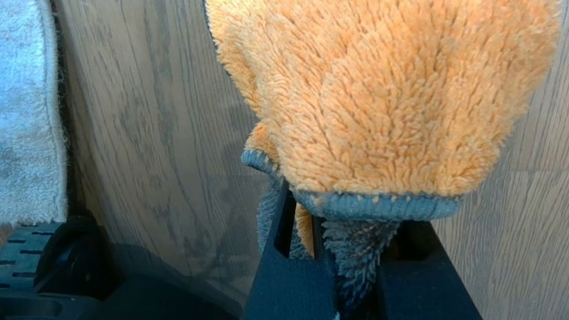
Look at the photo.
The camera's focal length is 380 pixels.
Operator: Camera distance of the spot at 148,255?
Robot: 55.5 cm
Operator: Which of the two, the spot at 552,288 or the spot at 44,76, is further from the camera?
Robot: The spot at 552,288
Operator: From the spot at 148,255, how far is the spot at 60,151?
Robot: 18.2 cm
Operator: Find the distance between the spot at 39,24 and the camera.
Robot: 42.7 cm
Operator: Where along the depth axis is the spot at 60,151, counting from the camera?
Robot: 48.3 cm
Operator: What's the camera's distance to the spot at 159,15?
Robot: 42.4 cm
